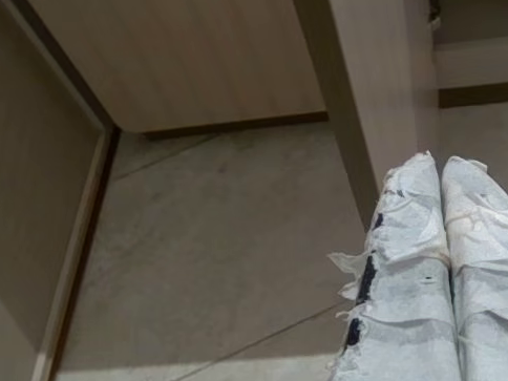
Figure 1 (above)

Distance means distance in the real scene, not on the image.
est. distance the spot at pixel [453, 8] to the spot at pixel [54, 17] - 0.51 m
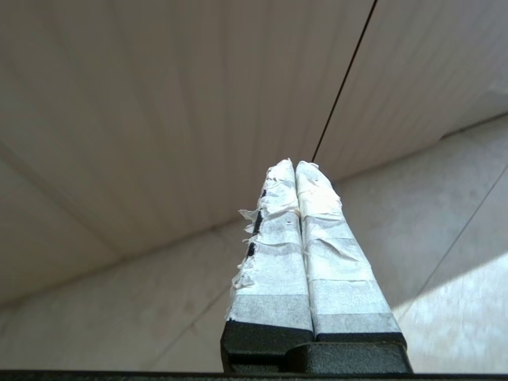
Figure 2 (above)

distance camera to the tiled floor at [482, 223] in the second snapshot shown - 0.88 m
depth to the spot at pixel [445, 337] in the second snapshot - 0.75 m
